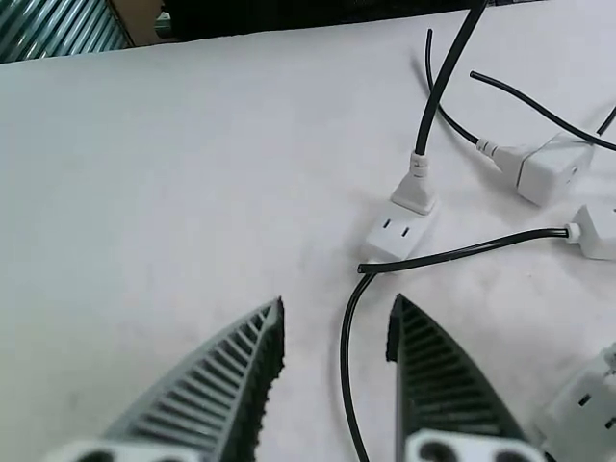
the point at (346, 301) depth estimate = 21.7 centimeters.
the point at (65, 96) distance from lens = 30.8 centimeters.
closer to viewer the point at (31, 339) vs the point at (269, 357) = The point at (269, 357).
distance from camera to the point at (370, 184) = 24.9 centimeters.
